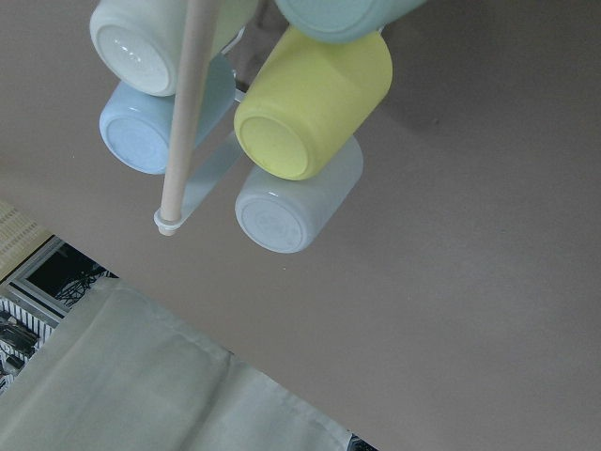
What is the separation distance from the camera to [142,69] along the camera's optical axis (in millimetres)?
243

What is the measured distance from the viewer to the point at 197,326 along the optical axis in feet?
2.636

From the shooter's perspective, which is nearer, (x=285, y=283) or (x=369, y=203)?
(x=369, y=203)

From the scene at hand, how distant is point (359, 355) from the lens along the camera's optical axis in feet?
2.155

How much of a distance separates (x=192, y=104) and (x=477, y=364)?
49.8 cm

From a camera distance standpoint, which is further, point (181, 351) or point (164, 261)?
point (181, 351)

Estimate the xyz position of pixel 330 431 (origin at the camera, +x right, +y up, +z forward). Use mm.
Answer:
(96, -676, 1449)

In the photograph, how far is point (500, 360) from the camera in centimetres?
53.7

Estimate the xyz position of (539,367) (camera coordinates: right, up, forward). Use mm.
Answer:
(284, -167, 520)

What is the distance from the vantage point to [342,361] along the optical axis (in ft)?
2.249

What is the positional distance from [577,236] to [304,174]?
0.922ft

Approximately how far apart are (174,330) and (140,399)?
229 mm

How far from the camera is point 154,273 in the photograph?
733 mm

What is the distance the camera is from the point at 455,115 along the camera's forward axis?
1.167 ft

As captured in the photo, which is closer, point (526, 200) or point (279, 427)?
point (526, 200)

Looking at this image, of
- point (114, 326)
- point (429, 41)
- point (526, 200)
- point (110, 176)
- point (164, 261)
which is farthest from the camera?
point (114, 326)

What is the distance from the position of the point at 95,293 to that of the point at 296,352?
87.7cm

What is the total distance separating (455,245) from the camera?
446 millimetres

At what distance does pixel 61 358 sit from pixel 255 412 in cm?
59.0

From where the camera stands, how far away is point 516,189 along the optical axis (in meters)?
0.378

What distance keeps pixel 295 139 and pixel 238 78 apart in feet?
0.712

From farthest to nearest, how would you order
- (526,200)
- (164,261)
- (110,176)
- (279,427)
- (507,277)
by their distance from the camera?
(279,427) > (164,261) > (110,176) > (507,277) > (526,200)

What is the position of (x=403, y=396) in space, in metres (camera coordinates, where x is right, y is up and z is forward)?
(0.160, -0.263, 0.684)
